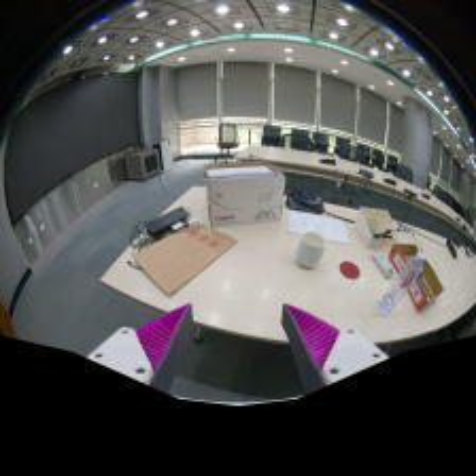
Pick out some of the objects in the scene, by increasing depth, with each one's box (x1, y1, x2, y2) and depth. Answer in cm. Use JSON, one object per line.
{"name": "white mug", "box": [295, 232, 325, 270], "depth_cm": 55.3}
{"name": "red round coaster", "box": [340, 261, 359, 280], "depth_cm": 59.0}
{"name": "white cardboard box", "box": [204, 162, 285, 227], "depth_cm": 72.3}
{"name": "small open box", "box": [355, 206, 395, 246], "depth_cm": 73.4}
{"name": "black power adapter", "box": [144, 208, 189, 238], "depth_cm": 73.9}
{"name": "white paper sheet", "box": [289, 210, 348, 244], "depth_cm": 79.6}
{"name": "white paper sheet", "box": [208, 166, 276, 178], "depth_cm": 82.3}
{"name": "black office chair", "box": [357, 144, 370, 166], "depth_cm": 407.6}
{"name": "black office chair", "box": [336, 138, 353, 162], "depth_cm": 407.8}
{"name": "black office chair", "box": [291, 134, 314, 151], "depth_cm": 411.3}
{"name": "black office chair", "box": [372, 149, 385, 170], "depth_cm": 422.3}
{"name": "black office chair", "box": [312, 132, 329, 153], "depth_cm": 424.4}
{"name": "black office chair", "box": [261, 125, 280, 147], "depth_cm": 428.6}
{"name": "black office chair", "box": [217, 123, 240, 155], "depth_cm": 460.1}

